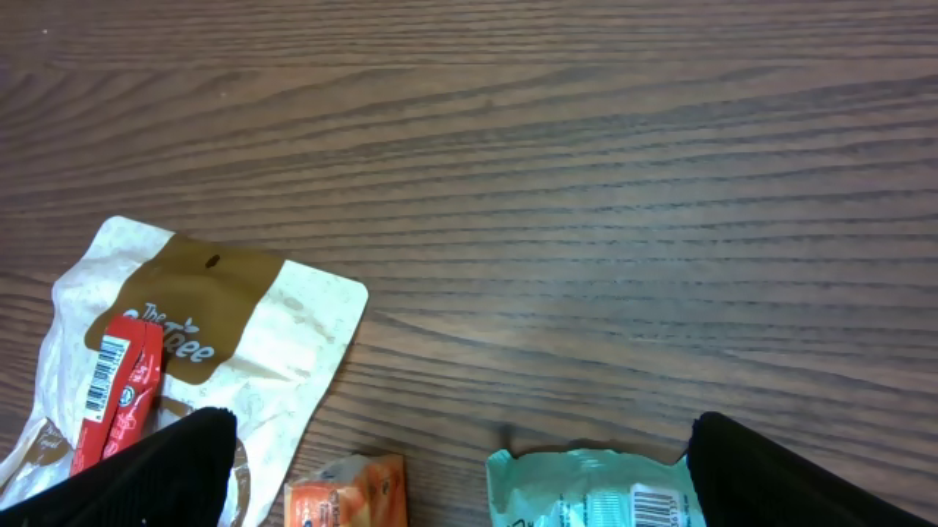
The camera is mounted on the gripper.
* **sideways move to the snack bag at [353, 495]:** left 3.5 centimeters
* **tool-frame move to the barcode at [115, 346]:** left 14.4 centimeters, down 4.1 centimeters, forward 8.9 centimeters
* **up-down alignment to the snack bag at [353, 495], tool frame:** down 5.9 centimeters
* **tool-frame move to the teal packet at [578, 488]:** right 3.9 centimeters, down 6.9 centimeters, forward 4.5 centimeters
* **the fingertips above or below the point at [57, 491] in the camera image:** above
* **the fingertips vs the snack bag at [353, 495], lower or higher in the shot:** higher
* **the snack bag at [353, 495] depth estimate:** 15.0 centimeters
